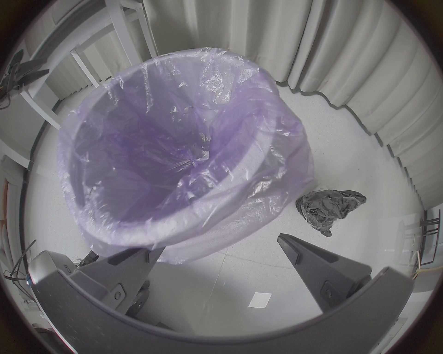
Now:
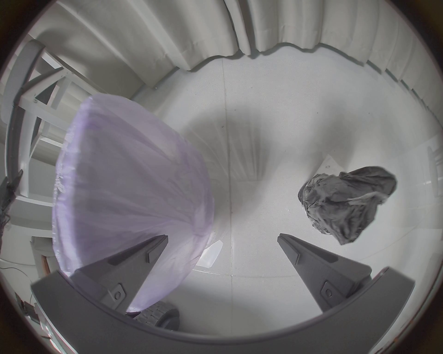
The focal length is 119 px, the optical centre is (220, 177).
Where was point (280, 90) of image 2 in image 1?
[304, 127]
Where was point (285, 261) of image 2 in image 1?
[274, 251]
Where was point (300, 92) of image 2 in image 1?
[317, 135]
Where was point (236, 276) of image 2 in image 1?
[230, 256]
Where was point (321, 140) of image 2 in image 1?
[319, 172]
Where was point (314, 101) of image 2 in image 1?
[323, 146]
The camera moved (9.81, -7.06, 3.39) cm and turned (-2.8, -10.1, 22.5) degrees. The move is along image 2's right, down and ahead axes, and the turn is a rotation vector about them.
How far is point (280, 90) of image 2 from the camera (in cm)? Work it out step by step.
Match in image 1: (304, 127)
Lens distortion: too large to triangulate
Depth by eye ≈ 25.7 cm
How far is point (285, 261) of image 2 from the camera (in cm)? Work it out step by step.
Match in image 1: (274, 251)
Lens distortion: too large to triangulate
Depth by eye ≈ 19.0 cm
